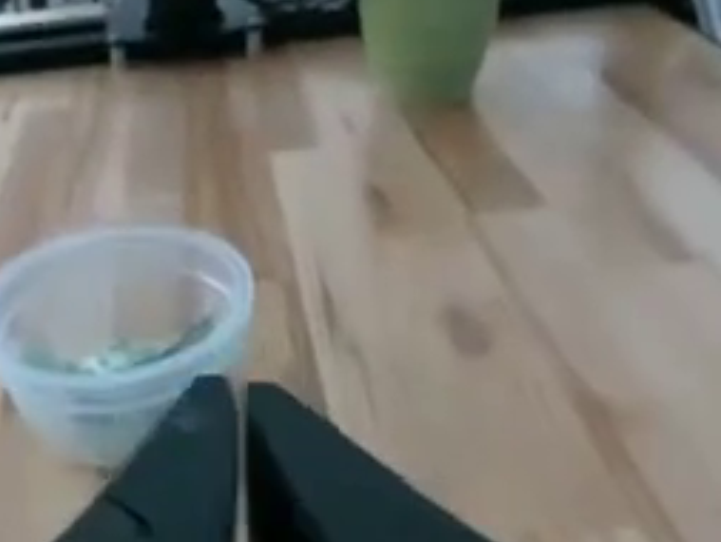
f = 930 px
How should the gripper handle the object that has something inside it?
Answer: It should grip the rim or side gently and keep the object upright so that the contents do not spill.
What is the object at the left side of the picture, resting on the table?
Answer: It is a translucent, round, open-topped container.
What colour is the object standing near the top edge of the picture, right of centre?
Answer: That object is green.
Depth of the opaque green cup @ (428, 1) from the viewer (centimetres)? Round it. Return JSON.
Answer: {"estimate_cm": 58}
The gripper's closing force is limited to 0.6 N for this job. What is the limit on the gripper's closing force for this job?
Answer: The closing force is limited to 0.6 N.
